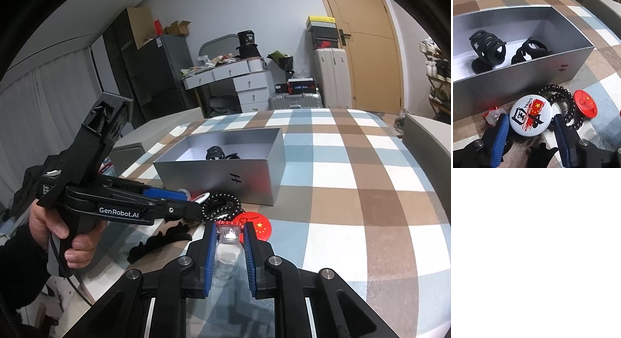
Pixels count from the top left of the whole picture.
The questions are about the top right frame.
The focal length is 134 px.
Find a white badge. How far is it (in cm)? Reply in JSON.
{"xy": [528, 118], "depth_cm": 12.0}
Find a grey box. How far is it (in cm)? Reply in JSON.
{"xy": [509, 86], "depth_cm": 12.0}
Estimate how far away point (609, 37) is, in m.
0.298
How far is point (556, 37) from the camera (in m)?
0.186
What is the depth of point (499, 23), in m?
0.163
